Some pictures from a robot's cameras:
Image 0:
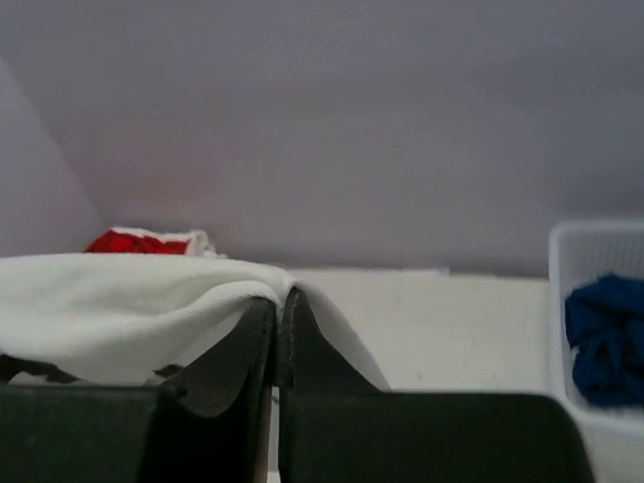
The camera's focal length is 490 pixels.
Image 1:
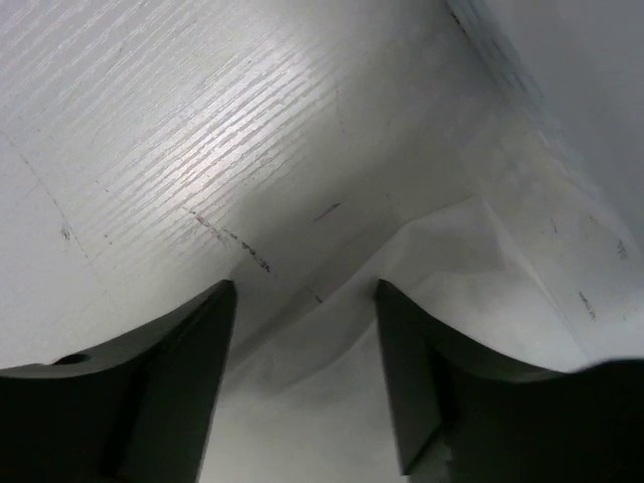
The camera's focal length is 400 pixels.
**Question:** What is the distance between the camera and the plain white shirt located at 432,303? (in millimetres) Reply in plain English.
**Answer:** The camera's distance to the plain white shirt located at 432,303 comes out to 152 millimeters.

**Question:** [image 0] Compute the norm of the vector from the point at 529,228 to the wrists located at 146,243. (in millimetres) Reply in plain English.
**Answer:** The straight-line distance between the point at 529,228 and the wrists located at 146,243 is 731 millimeters.

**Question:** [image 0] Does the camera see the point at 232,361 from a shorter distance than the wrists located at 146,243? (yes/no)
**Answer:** Yes.

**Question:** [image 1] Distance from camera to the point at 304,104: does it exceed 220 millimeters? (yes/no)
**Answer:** No.

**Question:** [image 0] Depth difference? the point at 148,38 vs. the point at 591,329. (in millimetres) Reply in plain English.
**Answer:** The offset in depth of the point at 148,38 relative to the point at 591,329 is 117 millimeters.

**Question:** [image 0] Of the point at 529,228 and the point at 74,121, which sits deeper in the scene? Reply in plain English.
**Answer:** Between the point at 529,228 and the point at 74,121, the object deeper in the scene is the point at 74,121.

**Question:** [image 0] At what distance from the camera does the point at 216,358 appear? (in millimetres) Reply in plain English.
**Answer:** Along the camera's viewing axis, the point at 216,358 is 90 millimeters out.

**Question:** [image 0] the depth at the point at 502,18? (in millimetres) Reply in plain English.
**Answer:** The point at 502,18 appears at a camera distance of 607 millimeters.

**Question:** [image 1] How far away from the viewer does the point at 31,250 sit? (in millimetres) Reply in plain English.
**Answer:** The range from the camera to the point at 31,250 is 141 millimeters.

